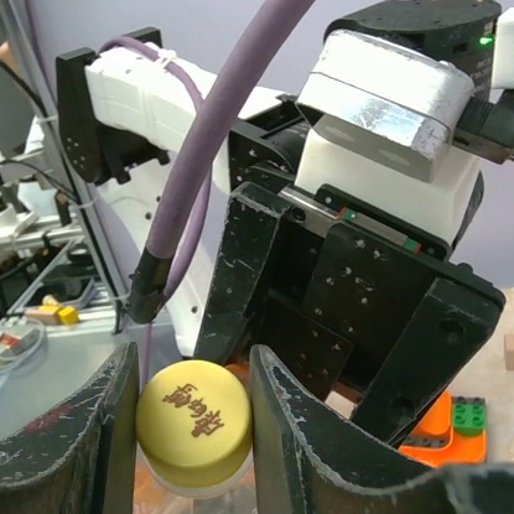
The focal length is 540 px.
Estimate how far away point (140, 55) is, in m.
0.42
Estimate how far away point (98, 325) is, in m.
0.95
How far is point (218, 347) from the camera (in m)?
0.20
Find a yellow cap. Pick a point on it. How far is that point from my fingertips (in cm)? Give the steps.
Where the fingertips would meet: pixel (198, 357), depth ≈ 14.9 cm
Yellow cap: pixel (192, 409), depth ≈ 12.8 cm
Ahead = object depth − fingertip depth = 12.8 − 14.9 = -2.1 cm
Right of the fingertips ≈ -0.1 cm
Down from the fingertips ≈ 0.9 cm
Distance = √(ahead² + right² + down²) = √((-2.1)² + (-0.1)² + 0.9²) = 2.3 cm
